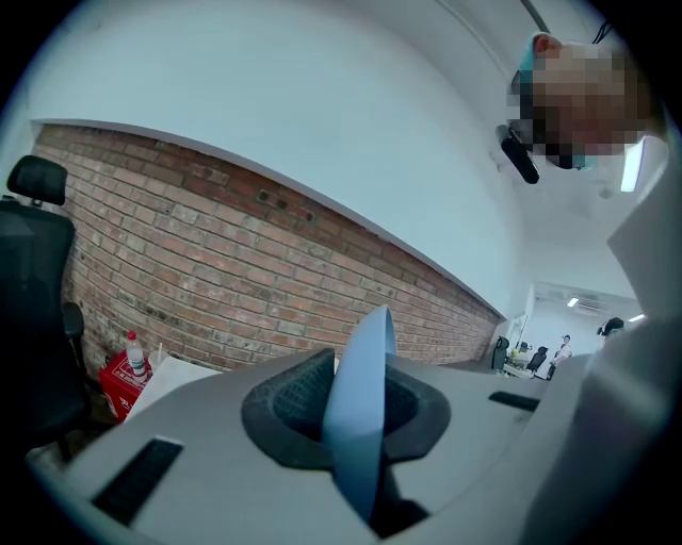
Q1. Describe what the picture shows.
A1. A fisheye view of a room with a brick and white wall, a black office chair, a red box with a bottle, a gripper in the foreground, and a person with a blurred-out face at the upper right.

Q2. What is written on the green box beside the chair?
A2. The box is red, not green.

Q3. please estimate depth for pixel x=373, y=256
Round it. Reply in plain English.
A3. Depth: 0.80 metres.

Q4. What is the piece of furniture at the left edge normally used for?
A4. It is a chair, used for sitting on.

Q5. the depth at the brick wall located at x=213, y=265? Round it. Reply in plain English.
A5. Roughly 0.52 metres from the viewpoint.

